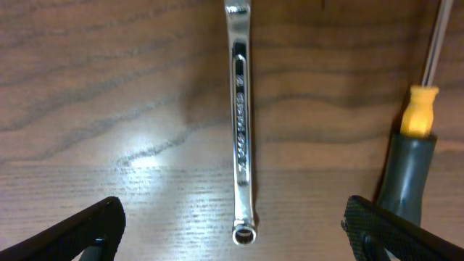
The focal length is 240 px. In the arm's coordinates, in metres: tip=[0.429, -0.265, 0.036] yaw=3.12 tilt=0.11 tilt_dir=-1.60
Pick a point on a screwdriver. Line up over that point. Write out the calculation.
Screwdriver: at (413, 141)
Spot straight below the gripper: (229, 164)
Error right in the image: about 0.090 m
Error up in the image: about 0.022 m
Image right, in the arm's axes = (cos(yaw), sin(yaw)) = (cos(3.12), sin(3.12)) = (-1.000, 0.022)
Image up, in the arm's axes = (-sin(yaw), cos(yaw)) = (-0.022, -1.000)
Move = error right * image right + error up * image up = 0.090 * (-1.000, 0.022) + 0.022 * (-0.022, -1.000) = (-0.090, -0.020) m
New position = tip + move = (0.429, -0.265) + (-0.090, -0.020) = (0.339, -0.285) m
Distance to move = sqrt((-0.090)^2 + (-0.020)^2) = 0.092 m
Lined up before the move (within 0.02 m)? 0.092 >= 0.02, so no
